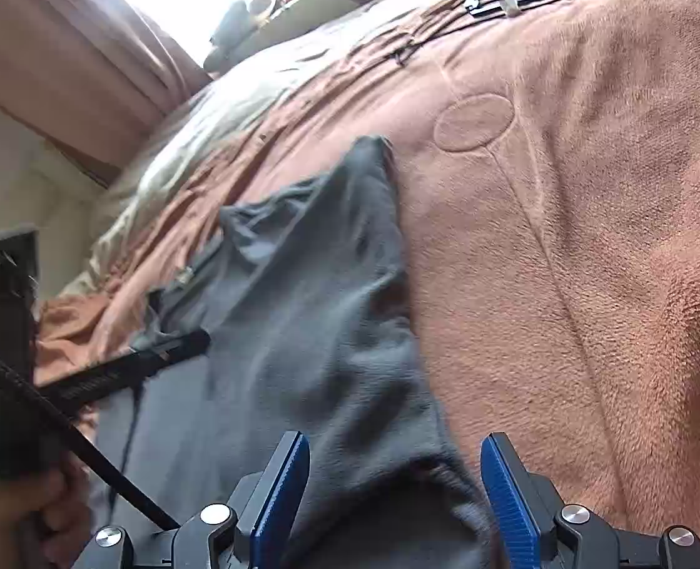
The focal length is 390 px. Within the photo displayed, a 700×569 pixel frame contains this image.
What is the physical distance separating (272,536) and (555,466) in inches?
4.28

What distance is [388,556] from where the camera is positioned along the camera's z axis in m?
0.138

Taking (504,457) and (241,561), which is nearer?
(241,561)

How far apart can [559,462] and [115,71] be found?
1.550 m

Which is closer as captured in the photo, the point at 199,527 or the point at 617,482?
the point at 199,527

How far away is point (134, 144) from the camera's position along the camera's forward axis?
4.007 ft

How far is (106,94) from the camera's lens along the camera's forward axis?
1.101m

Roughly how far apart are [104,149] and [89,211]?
0.937ft

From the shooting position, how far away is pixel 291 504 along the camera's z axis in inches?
3.55

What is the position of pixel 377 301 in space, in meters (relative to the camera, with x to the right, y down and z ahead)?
(0.015, 0.009, 0.211)

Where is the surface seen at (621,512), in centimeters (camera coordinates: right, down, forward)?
(9.4, 7.8, 9.7)

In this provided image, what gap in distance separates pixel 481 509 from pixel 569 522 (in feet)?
0.250

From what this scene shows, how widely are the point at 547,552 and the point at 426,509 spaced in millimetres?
94

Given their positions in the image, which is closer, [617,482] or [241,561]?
[241,561]

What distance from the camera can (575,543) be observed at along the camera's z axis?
0.186ft

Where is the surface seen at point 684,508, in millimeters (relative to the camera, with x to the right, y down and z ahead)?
(112, 72, 81)

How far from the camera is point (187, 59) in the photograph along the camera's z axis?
3.628ft

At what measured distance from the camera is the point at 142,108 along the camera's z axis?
1149 millimetres

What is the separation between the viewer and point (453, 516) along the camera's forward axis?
0.134 metres

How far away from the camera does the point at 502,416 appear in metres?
0.148

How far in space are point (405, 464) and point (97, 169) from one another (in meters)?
1.599
